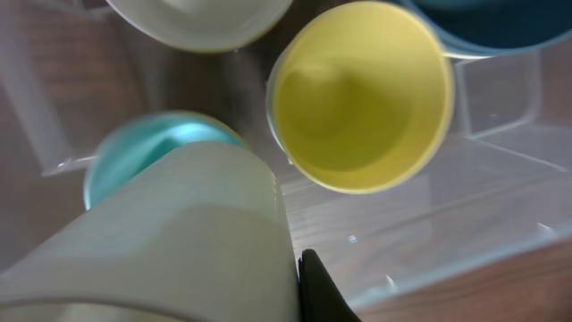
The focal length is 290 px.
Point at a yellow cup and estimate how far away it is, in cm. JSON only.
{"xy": [357, 93], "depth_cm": 19.2}
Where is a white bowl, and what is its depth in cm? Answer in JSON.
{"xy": [197, 13], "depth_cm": 19.8}
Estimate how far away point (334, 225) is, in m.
0.270
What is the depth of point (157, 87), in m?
0.226
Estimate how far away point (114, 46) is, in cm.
21.7
